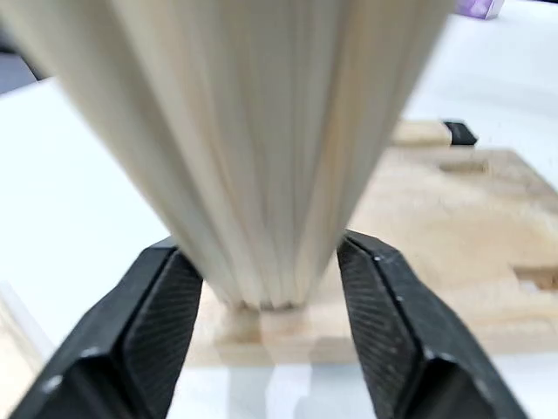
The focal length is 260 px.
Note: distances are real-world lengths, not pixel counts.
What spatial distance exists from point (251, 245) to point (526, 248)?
0.14m

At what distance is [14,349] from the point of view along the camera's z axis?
11.0cm

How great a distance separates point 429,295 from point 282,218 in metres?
0.04

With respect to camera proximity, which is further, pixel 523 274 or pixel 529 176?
pixel 529 176

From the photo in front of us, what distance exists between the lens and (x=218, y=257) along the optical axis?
2.96 inches

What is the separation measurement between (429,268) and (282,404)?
0.09 metres

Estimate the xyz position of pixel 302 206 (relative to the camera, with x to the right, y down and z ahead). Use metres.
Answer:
(0.006, -0.004, 0.061)

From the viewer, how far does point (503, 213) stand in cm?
14.3

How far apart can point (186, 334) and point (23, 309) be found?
12.8 cm

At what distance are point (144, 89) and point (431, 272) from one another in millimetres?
126

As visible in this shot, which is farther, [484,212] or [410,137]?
[410,137]

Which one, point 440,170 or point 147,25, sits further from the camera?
point 440,170

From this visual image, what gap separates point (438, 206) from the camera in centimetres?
15.8

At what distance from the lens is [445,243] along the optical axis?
13.0 centimetres

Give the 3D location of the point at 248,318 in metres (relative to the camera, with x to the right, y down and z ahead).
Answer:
(-0.012, 0.038, 0.106)

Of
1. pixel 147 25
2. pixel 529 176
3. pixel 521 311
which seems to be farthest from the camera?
pixel 529 176

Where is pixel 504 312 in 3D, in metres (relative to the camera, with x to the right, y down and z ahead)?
(0.092, 0.036, 0.107)

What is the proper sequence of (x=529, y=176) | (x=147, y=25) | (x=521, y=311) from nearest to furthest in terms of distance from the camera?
(x=147, y=25), (x=521, y=311), (x=529, y=176)

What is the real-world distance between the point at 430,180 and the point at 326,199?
0.15 m

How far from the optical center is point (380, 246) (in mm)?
73

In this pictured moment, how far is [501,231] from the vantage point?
5.30 inches

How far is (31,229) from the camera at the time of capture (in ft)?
0.57

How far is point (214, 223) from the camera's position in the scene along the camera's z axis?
63 millimetres
